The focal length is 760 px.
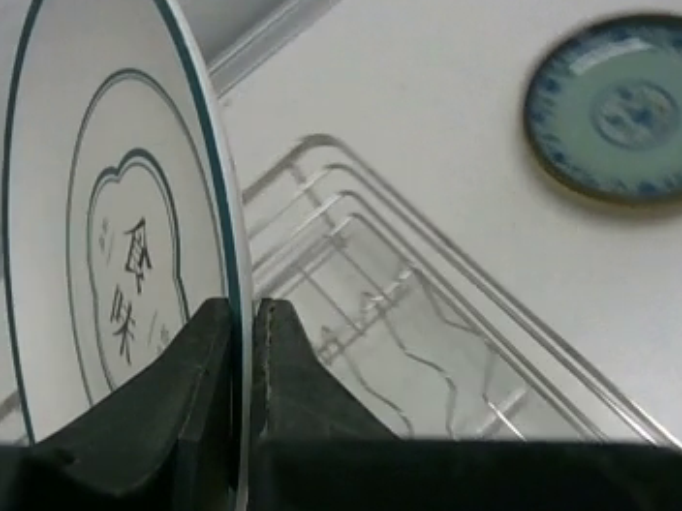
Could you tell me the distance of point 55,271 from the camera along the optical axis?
0.223 metres

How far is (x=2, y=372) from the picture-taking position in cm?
57.8

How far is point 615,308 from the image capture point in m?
0.493

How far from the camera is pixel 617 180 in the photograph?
1.670 ft

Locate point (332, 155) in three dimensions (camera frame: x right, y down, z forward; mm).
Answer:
(-8, -79, 589)

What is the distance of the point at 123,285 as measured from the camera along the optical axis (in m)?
0.197

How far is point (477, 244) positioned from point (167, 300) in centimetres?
37.8

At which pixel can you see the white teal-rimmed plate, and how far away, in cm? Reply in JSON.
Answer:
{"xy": [103, 242], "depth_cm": 20.2}

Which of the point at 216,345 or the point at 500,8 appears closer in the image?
the point at 216,345

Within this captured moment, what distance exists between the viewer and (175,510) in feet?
0.254

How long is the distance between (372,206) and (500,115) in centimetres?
11.7

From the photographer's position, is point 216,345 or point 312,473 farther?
point 216,345

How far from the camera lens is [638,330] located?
0.484 m

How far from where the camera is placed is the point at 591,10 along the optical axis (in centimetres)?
58.5

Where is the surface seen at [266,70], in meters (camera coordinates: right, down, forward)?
(-0.065, -0.160, 0.640)

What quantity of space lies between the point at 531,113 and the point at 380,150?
11.3 centimetres

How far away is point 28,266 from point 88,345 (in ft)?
0.129

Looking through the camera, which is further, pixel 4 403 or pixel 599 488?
pixel 4 403
